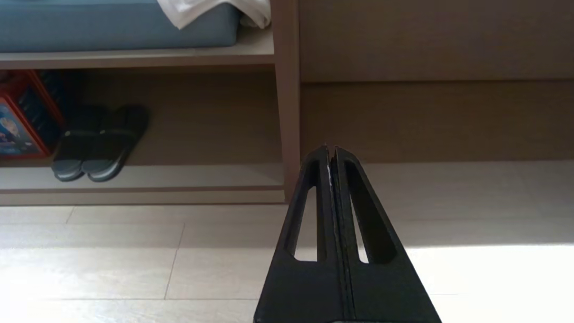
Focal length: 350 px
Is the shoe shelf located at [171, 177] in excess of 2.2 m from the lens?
no
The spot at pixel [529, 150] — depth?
0.985 m
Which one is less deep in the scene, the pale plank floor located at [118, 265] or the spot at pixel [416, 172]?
the pale plank floor located at [118, 265]
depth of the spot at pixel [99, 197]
0.903 m
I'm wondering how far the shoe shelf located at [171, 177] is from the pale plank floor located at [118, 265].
0.241 m
